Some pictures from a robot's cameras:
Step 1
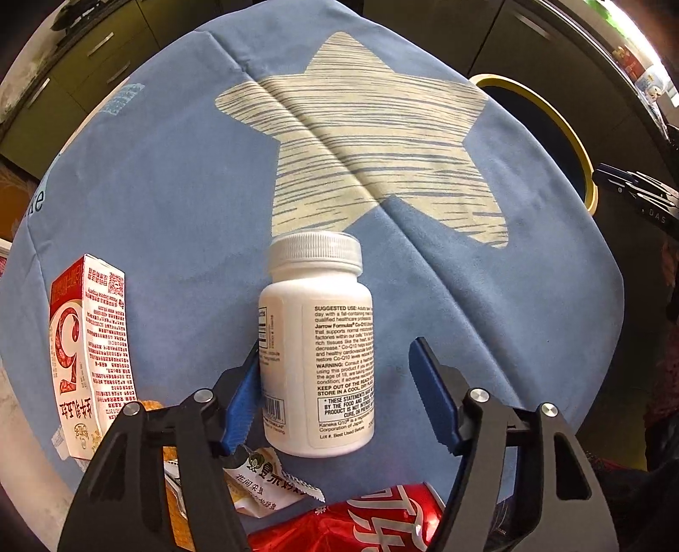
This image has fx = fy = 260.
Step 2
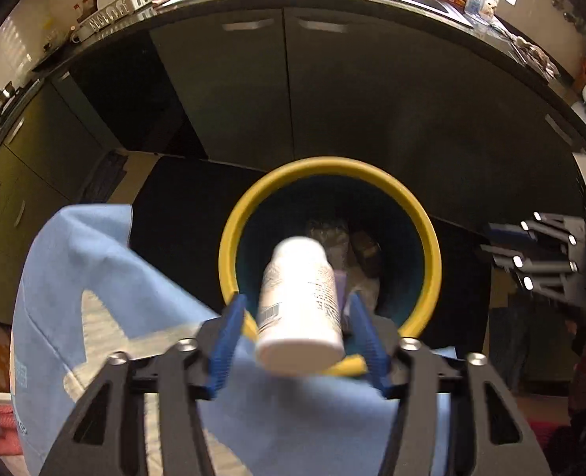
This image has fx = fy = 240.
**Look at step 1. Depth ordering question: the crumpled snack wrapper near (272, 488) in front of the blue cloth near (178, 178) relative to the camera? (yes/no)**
yes

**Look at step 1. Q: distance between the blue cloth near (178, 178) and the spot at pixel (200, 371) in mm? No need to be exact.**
120 millimeters

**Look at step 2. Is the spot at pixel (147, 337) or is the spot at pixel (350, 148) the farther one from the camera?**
the spot at pixel (350, 148)

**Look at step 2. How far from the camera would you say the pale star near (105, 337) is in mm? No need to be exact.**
162 millimeters

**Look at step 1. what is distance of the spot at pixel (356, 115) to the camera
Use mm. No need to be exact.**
148 millimeters

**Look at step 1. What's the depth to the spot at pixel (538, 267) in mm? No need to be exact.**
136 millimeters

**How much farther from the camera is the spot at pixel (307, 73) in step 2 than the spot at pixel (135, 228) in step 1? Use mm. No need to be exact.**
346 millimeters

